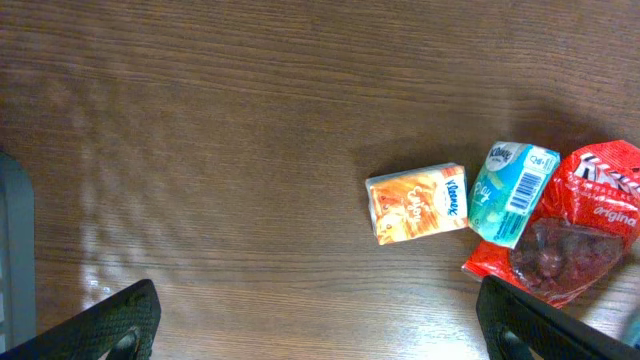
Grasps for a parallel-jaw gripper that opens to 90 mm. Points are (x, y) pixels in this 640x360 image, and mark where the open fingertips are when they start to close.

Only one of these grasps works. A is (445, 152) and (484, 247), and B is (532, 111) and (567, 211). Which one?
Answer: A

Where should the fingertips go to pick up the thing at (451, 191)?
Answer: [[440, 155], [474, 244]]

